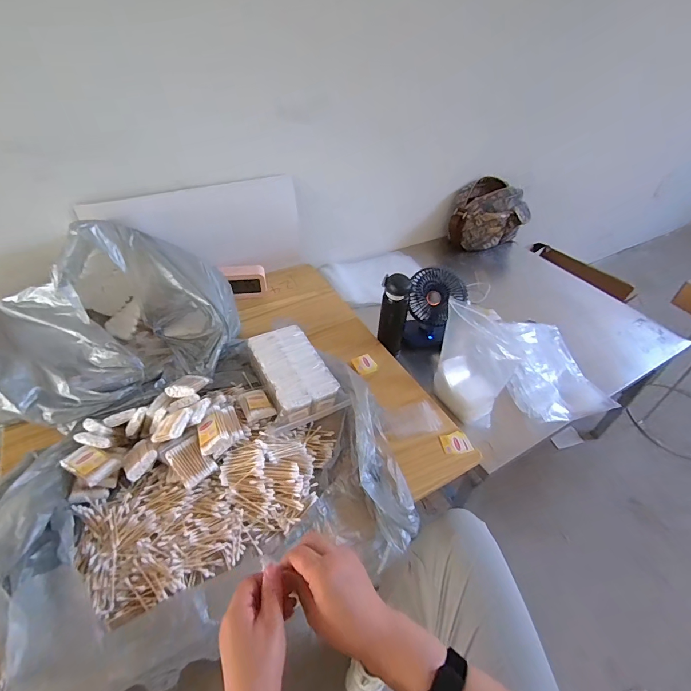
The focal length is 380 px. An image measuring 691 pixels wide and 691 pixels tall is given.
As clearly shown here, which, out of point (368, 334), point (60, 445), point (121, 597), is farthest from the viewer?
point (368, 334)

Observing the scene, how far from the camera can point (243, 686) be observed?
0.33 meters

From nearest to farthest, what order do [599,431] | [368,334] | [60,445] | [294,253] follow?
[60,445], [368,334], [294,253], [599,431]

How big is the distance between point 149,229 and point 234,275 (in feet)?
0.77

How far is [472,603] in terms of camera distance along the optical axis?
21.63 inches

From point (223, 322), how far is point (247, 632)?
57.0 cm

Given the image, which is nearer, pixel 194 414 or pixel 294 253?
pixel 194 414

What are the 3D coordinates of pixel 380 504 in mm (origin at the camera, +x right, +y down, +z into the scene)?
(58, 260, 617)

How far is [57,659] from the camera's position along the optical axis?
1.474 feet

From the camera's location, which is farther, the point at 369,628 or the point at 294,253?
the point at 294,253

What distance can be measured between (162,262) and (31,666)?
66.3cm

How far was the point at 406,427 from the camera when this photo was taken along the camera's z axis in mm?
739

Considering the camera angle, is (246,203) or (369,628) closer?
(369,628)

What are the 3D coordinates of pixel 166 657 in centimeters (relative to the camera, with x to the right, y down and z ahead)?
(-22.9, 39.9, 48.1)

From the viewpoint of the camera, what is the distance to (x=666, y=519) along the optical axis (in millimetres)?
1169

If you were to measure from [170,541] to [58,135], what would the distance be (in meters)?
0.88

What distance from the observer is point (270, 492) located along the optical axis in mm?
618

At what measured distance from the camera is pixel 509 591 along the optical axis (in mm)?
571

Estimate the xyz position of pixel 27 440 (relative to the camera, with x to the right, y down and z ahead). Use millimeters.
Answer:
(-634, 189, 751)

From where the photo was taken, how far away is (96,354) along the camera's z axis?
27.44 inches

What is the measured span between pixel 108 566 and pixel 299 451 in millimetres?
319

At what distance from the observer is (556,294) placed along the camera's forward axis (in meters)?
1.41

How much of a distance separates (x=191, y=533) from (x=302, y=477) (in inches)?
7.33
